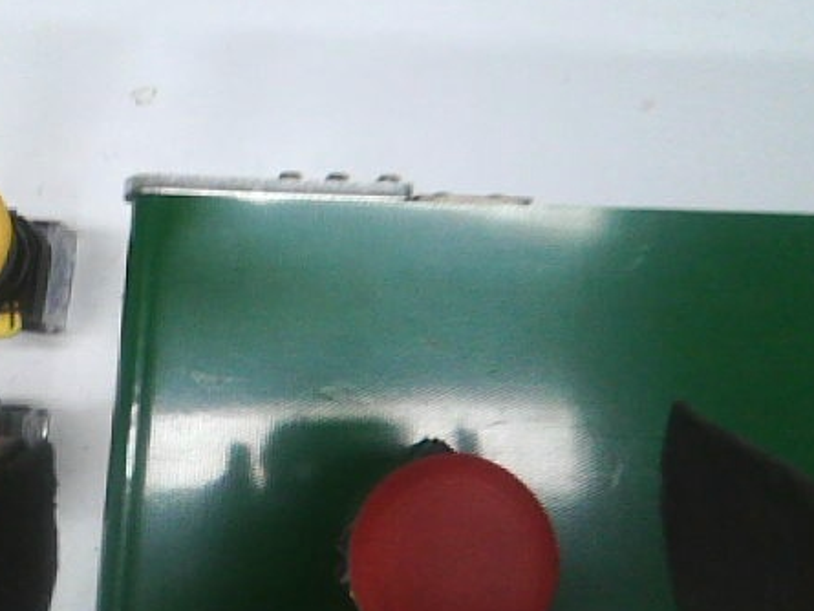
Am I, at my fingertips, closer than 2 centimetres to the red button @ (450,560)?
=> no
